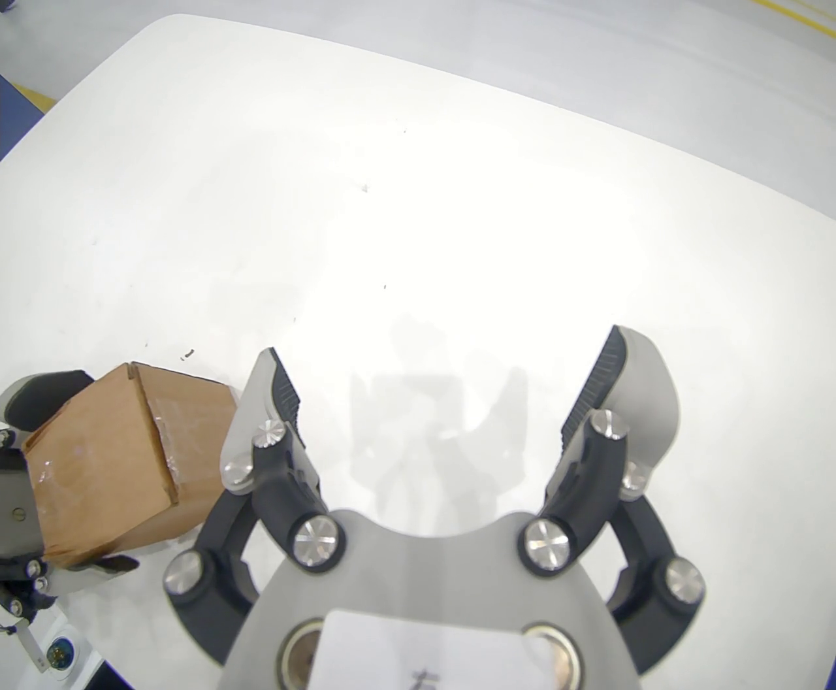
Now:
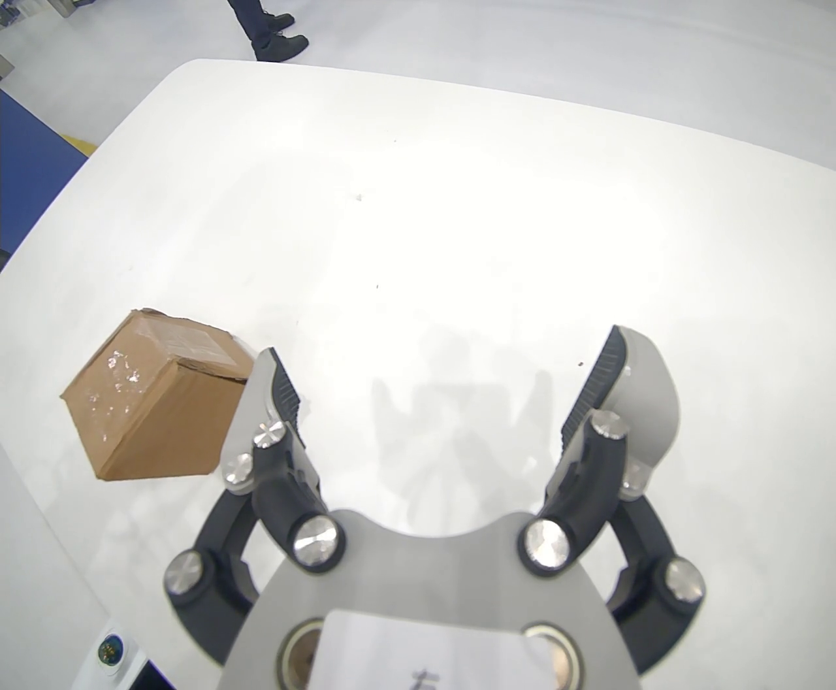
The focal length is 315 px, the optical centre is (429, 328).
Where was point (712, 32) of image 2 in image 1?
[692, 56]
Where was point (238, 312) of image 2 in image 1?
[225, 303]
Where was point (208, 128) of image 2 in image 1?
[190, 90]
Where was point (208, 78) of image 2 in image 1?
[192, 34]
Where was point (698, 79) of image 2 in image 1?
[675, 101]
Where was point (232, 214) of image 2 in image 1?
[219, 191]
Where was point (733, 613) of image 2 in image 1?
[718, 618]
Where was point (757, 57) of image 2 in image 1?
[732, 85]
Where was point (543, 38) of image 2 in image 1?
[534, 40]
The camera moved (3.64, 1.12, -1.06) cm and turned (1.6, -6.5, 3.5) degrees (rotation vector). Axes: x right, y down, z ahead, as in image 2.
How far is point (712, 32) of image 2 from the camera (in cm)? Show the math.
Match in image 1: (692, 56)
Lens distortion: too large to triangulate
Depth ≈ 126.1 cm
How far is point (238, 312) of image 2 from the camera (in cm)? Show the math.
Match in image 1: (225, 303)
Lens distortion: too large to triangulate
Depth ≈ 28.7 cm
